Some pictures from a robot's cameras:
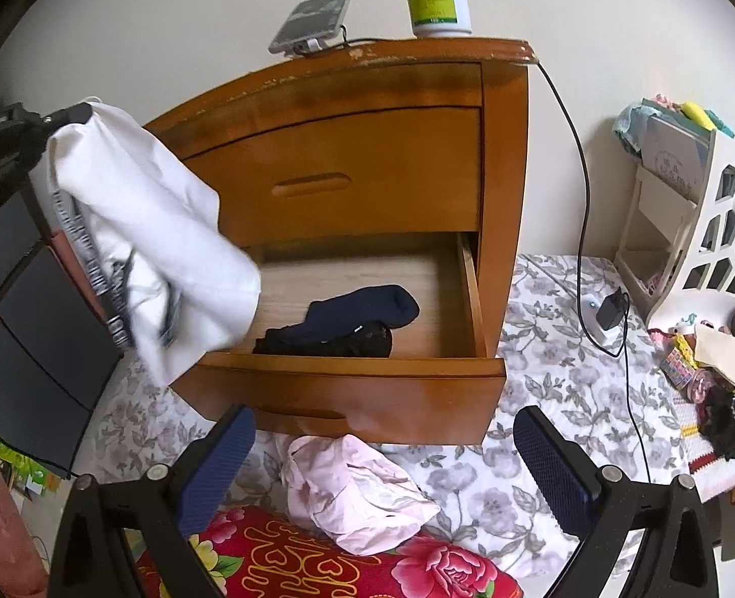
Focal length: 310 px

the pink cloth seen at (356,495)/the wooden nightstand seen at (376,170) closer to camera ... pink cloth
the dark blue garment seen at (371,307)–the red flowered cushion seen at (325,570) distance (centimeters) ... 30.3
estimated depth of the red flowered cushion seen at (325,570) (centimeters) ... 19.8
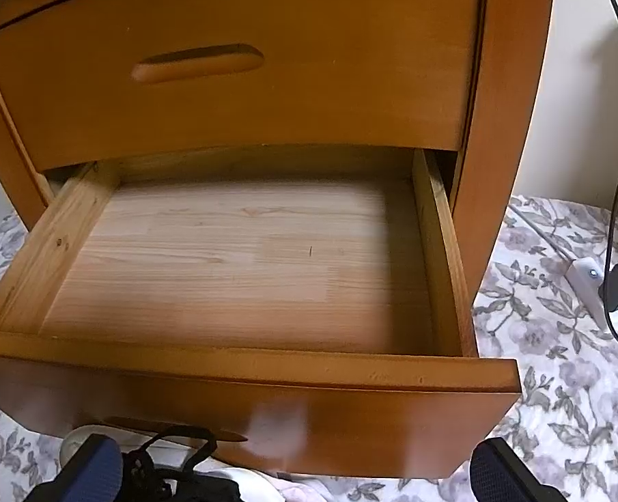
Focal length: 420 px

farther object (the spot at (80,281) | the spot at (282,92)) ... spot at (80,281)
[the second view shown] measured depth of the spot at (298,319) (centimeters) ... 32.4
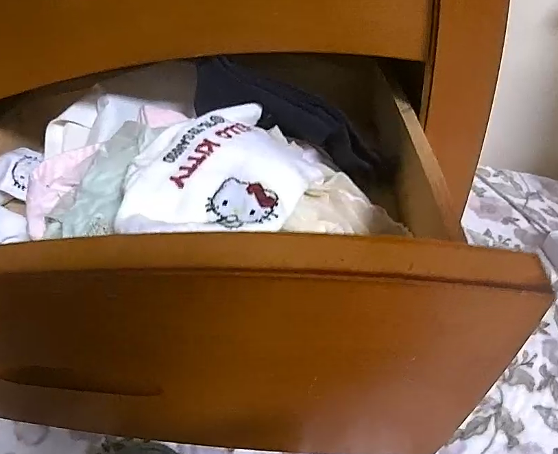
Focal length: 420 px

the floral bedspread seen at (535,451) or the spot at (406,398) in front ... spot at (406,398)
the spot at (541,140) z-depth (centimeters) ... 63.1
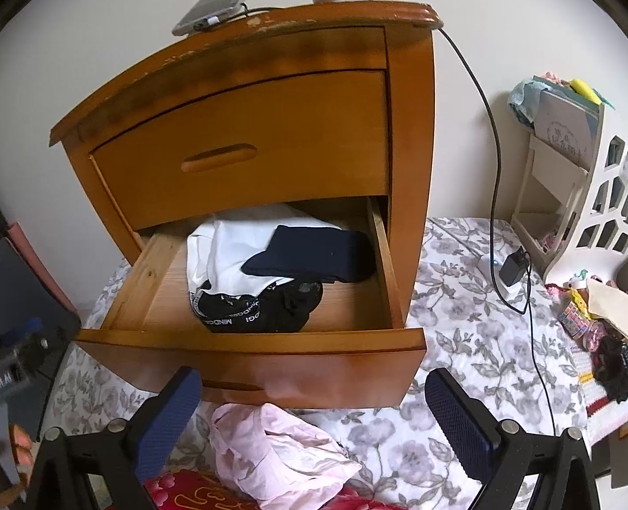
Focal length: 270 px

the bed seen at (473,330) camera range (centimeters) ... 43.4
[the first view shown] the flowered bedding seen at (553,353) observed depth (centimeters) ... 49.8
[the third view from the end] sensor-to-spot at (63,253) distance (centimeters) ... 36.5
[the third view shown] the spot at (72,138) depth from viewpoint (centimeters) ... 31.1
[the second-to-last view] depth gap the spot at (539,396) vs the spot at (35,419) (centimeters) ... 13.6
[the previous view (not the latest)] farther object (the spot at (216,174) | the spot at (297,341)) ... spot at (216,174)
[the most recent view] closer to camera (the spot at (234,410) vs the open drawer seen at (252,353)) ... open drawer seen at (252,353)
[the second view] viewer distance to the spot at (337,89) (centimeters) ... 28.0
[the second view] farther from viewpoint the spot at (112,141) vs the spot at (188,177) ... spot at (188,177)
